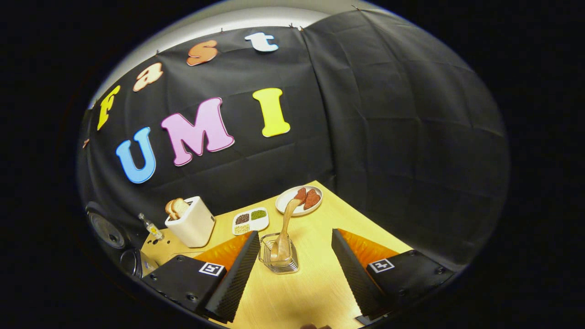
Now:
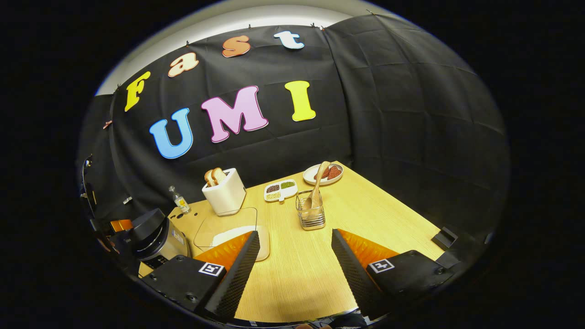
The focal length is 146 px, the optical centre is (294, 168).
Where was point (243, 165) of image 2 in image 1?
[210, 190]
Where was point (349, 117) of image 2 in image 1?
[328, 127]
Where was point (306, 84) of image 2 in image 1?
[278, 92]
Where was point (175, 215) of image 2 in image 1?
[151, 240]
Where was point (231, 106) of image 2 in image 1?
[192, 123]
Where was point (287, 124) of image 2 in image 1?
[256, 141]
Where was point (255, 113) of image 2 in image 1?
[219, 130]
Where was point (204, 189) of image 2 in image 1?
[167, 222]
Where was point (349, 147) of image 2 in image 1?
[330, 161]
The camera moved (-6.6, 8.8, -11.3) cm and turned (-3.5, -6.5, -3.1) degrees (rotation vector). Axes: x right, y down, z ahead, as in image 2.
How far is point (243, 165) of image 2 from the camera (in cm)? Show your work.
Same point in image 1: (210, 190)
Lens distortion: too large to triangulate
Depth by eye ≈ 86.4 cm
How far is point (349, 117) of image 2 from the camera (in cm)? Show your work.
Same point in image 1: (328, 127)
Lens distortion: too large to triangulate
Depth by eye ≈ 102.1 cm
